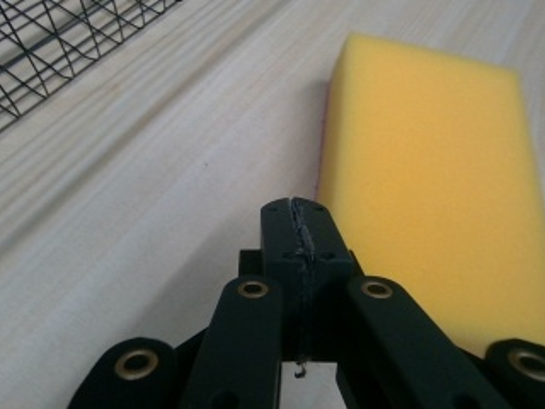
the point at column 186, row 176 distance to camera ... 141 mm.
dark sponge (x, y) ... Not in view.
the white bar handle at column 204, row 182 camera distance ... No white bar handle in this image.
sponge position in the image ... column 435, row 171
